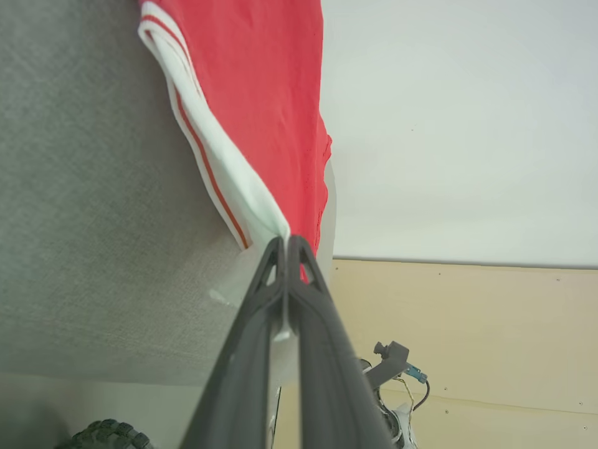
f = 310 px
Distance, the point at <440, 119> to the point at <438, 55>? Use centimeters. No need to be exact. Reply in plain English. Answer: A string stretched from the point at <440, 119> to the point at <438, 55> would measure 15 centimetres.
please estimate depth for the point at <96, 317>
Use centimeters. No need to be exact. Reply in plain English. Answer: The z-distance from the camera to the point at <96, 317> is 18 centimetres.
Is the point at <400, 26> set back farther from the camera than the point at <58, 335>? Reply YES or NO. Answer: YES
